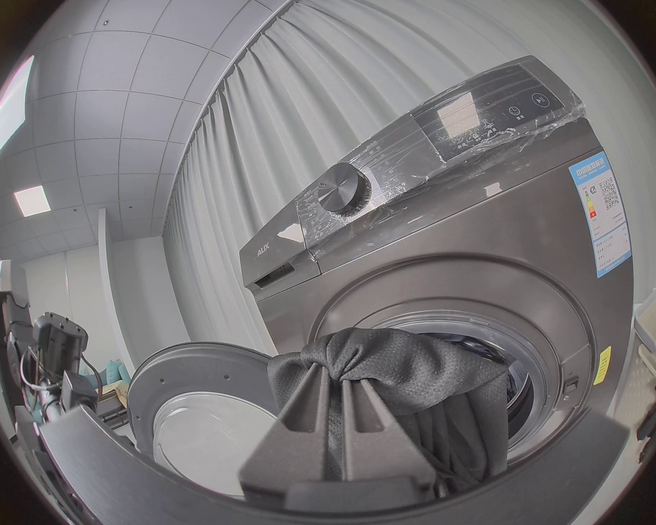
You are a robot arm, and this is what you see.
I need to know which is nearer the camera, pixel (244, 162) or pixel (422, 330).
=> That would be pixel (422, 330).
How much distance separates the camera from pixel (459, 239)? Round it.
=> Roughly 15 cm from the viewpoint.
what is distance of pixel (280, 181) to the camera
Round it.
=> Roughly 98 cm.
Say the depth of pixel (184, 263). Round it.
=> 233 cm from the camera.
